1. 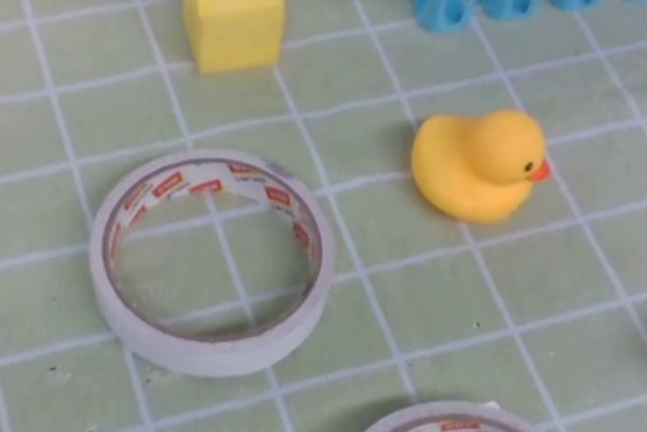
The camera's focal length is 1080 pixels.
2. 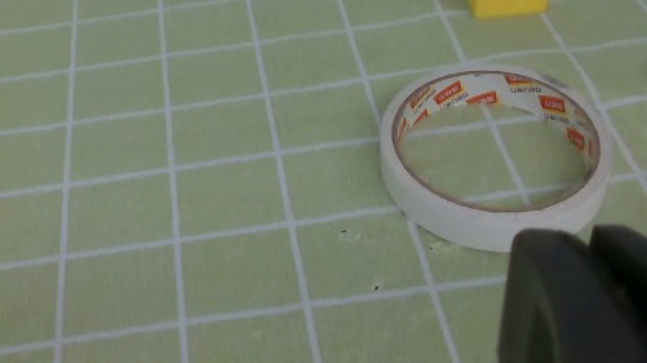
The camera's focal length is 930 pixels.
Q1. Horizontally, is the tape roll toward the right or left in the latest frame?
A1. Right

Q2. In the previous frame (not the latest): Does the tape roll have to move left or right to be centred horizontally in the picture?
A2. Right

